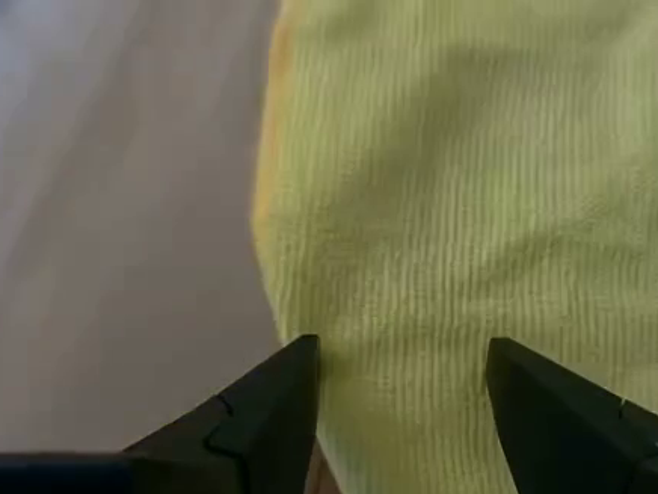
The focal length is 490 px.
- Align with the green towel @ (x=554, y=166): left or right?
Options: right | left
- right
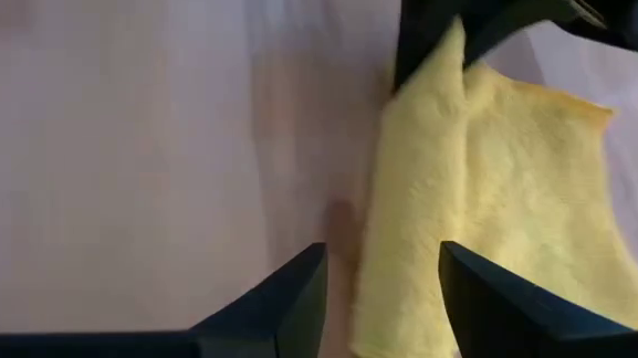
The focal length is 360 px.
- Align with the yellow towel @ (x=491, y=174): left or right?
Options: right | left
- right
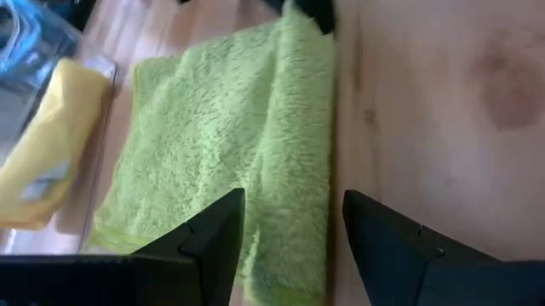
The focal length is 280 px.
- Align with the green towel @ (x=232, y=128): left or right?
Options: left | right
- left
